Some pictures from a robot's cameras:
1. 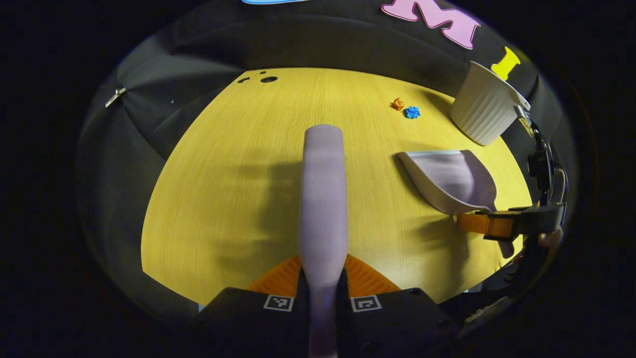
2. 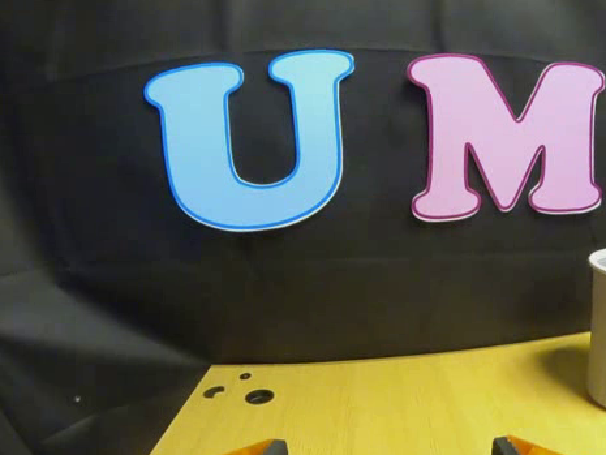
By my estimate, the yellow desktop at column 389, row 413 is 59.4 centimetres from the camera.
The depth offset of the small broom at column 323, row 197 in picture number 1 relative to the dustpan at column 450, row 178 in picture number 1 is -12.9 centimetres.
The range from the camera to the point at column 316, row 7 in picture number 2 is 62.2 centimetres.
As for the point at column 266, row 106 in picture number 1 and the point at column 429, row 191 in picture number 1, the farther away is the point at column 266, row 106 in picture number 1.
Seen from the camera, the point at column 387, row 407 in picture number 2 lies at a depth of 61.4 centimetres.
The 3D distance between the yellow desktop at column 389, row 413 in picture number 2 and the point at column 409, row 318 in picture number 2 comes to 22.2 centimetres.
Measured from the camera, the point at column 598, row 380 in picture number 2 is 48.9 centimetres away.
